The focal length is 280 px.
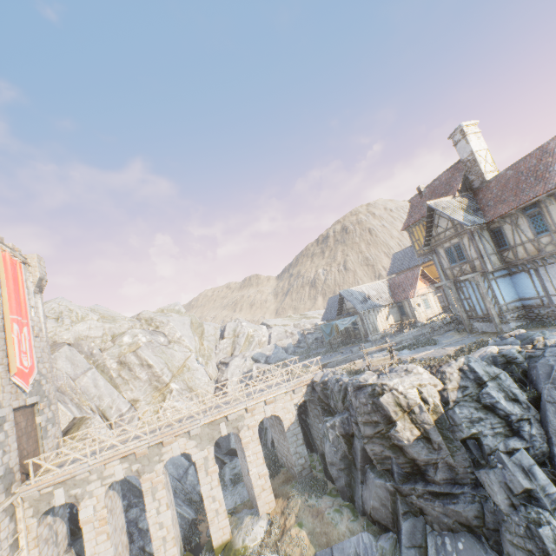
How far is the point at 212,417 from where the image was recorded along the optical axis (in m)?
17.7

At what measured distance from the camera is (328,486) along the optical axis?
18.0 m

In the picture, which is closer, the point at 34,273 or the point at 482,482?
the point at 482,482

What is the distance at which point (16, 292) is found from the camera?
58.5ft

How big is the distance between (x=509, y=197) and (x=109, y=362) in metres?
38.1

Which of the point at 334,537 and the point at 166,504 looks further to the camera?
the point at 166,504

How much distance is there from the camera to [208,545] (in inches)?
701

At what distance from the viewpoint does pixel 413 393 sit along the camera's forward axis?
13.0 m

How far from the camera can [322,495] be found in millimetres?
17094

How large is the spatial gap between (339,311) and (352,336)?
11.3ft

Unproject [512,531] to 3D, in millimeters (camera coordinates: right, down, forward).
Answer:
(8330, 9010, 9891)

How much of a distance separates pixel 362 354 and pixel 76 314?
31.2 metres

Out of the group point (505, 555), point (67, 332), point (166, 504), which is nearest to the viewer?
point (505, 555)

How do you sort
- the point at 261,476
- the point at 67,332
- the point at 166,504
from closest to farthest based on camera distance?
the point at 166,504 < the point at 261,476 < the point at 67,332

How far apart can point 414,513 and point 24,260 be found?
28262mm

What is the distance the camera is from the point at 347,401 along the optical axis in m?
16.4

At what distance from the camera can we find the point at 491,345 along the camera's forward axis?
14.9 meters

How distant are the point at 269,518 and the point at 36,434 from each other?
15.4 metres

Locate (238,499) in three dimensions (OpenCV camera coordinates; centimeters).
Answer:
(-289, 1623, 2033)

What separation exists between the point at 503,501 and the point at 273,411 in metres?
12.6

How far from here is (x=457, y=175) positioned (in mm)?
21734

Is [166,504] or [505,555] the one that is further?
[166,504]

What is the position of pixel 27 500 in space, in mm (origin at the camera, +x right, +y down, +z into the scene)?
(-12742, 11328, 14133)
